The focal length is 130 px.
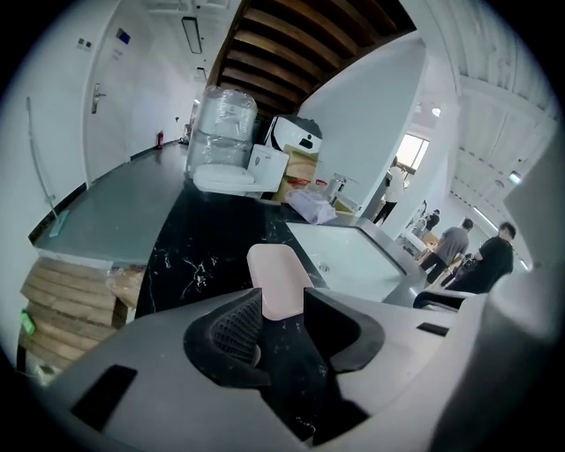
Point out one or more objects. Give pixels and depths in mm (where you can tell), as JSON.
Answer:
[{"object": "large water jug", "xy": [222, 131]}, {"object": "pink dish", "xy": [277, 281], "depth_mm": 192}]

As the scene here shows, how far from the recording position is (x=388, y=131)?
0.81 meters

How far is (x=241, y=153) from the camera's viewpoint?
1.16 m

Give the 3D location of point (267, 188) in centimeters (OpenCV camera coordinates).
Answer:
(-12.8, -30.3, 106.4)

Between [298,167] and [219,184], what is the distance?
0.68 metres

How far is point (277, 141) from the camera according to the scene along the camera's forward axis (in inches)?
47.61

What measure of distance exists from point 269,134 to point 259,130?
481 millimetres

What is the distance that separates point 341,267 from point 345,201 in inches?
9.67

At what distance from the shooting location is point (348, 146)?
3.714 ft

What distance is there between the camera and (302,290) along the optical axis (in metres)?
0.19

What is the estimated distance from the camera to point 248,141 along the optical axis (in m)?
1.14

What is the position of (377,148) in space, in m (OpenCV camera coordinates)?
(0.814, -0.660, 0.913)

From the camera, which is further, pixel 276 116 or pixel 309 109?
pixel 309 109

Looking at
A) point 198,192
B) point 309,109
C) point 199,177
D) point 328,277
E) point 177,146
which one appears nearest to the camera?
point 328,277

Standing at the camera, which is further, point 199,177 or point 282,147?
point 282,147

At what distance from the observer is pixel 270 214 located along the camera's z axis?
386mm

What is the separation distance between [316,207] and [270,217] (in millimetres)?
143

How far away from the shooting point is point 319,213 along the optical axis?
392mm
